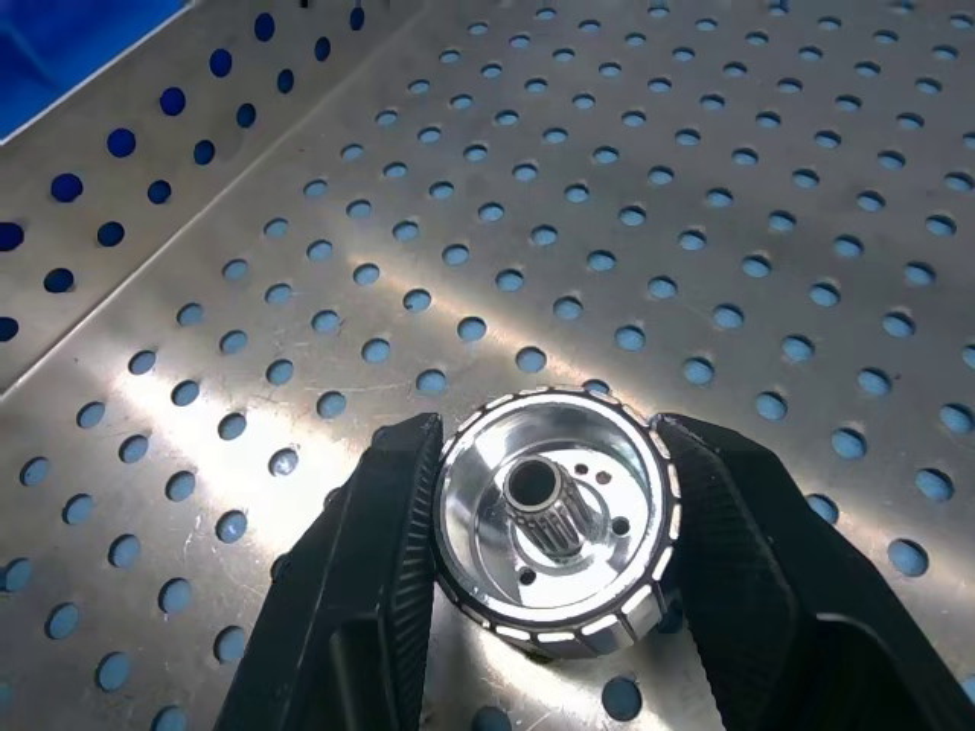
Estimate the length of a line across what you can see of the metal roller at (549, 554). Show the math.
Actual size: about 3.9 cm
Edges: (534, 652), (576, 391)
Size in pixels = sqrt((576 - 534)^2 + (652 - 391)^2) = 264 px
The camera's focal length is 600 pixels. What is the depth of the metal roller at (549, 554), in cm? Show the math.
Depth = focal length * actual size / size in pixels = 600 * 3.9 / 264 = 8.9 cm
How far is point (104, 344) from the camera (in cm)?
14.9
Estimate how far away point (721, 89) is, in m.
0.174
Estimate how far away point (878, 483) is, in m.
0.119
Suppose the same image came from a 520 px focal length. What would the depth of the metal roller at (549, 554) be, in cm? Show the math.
Depth = focal length * actual size / size in pixels = 520 * 3.9 / 264 = 7.7 cm
